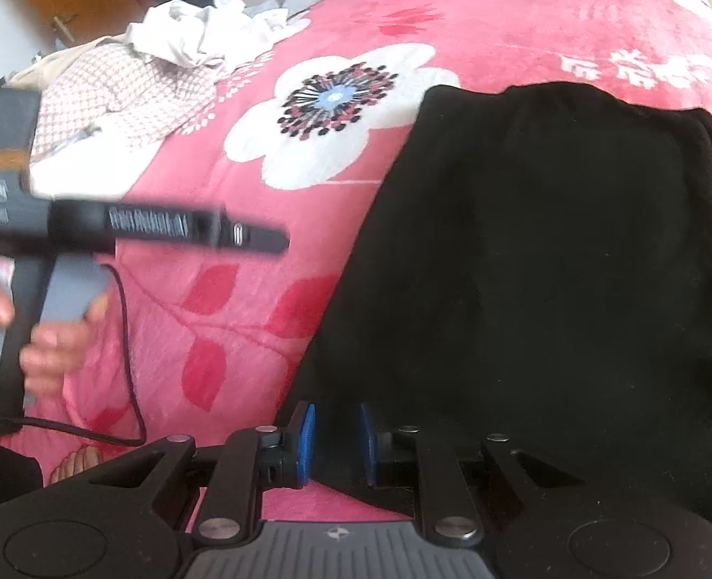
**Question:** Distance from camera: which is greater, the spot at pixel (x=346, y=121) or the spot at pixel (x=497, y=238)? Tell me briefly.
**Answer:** The spot at pixel (x=346, y=121) is deeper.

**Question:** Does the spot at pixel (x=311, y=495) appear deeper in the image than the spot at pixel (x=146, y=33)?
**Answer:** no

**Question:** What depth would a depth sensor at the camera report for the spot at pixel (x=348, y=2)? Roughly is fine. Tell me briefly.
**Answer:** That's 588 mm.

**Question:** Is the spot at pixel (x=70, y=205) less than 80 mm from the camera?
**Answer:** no

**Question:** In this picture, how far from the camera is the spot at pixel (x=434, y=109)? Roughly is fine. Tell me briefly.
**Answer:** The depth is 271 mm.

